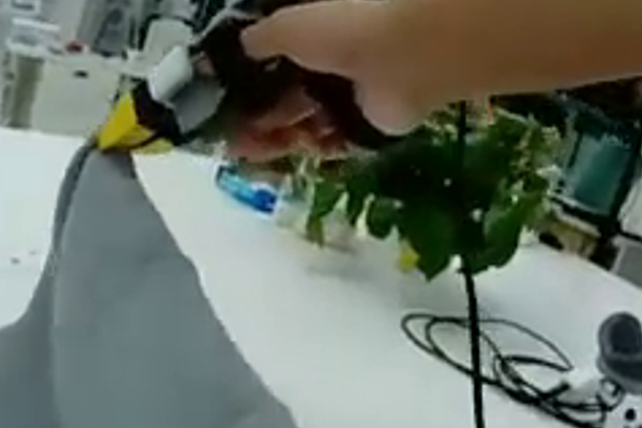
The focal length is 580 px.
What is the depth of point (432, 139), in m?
0.766
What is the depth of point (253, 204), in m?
1.052
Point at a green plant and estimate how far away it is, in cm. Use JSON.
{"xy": [461, 204], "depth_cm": 75.1}
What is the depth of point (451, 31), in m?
0.265
